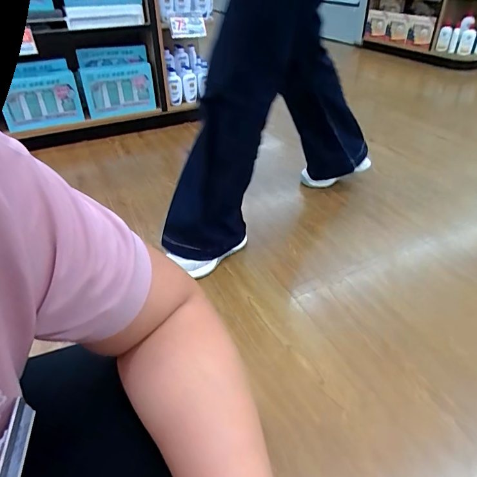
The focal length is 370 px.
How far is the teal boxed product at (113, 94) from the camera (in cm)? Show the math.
Edge pixels: (84, 94), (153, 84)
Actual size ≈ 31.9 cm
Apparent size = √((153 - 84)² + (94 - 84)²) = 70 px
Distance from the camera = focal length × actual size / apparent size = 370 × 31.9 / 70 = 168.6 cm
